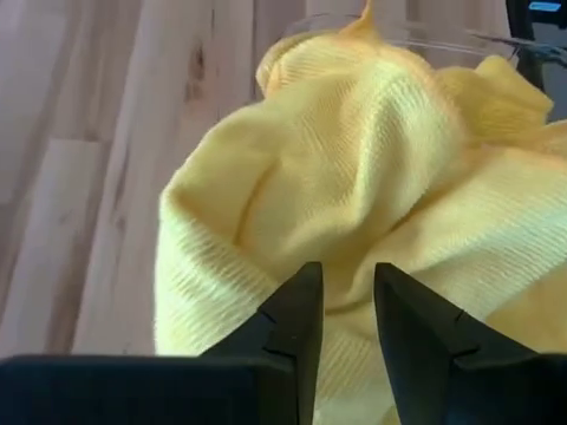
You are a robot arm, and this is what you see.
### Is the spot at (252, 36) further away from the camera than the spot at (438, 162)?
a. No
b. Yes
b. Yes

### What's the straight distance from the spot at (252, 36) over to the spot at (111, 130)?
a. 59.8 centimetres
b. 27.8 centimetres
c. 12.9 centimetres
c. 12.9 centimetres

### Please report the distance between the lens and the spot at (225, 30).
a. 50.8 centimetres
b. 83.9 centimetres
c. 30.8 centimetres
c. 30.8 centimetres

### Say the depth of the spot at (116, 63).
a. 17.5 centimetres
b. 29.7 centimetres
b. 29.7 centimetres

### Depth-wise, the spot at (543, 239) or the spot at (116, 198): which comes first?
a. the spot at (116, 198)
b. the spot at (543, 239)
b. the spot at (543, 239)

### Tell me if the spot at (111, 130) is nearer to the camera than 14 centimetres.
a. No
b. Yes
a. No

